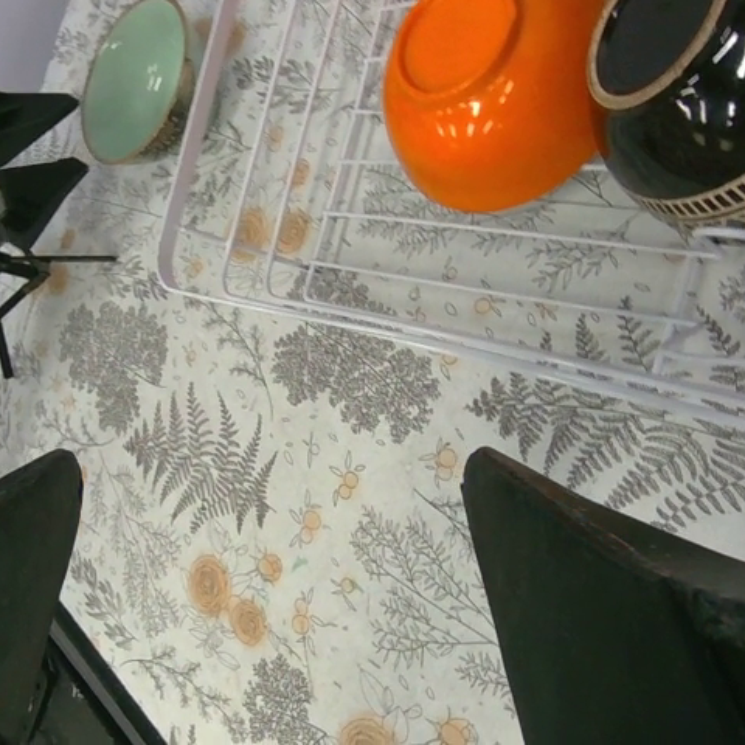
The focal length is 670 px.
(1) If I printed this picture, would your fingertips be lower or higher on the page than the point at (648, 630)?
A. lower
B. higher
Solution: B
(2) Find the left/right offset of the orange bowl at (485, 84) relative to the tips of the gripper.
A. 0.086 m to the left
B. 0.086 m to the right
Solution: B
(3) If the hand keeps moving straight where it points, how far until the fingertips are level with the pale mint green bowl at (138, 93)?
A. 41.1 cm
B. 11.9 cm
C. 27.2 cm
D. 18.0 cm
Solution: A
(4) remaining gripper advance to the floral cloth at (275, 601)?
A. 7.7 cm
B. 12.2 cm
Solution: A
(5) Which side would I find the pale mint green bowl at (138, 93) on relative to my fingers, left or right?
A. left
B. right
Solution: A
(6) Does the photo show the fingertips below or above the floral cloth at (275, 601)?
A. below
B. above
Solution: B
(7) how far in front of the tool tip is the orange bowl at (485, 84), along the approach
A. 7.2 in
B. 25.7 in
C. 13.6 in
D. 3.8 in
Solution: A
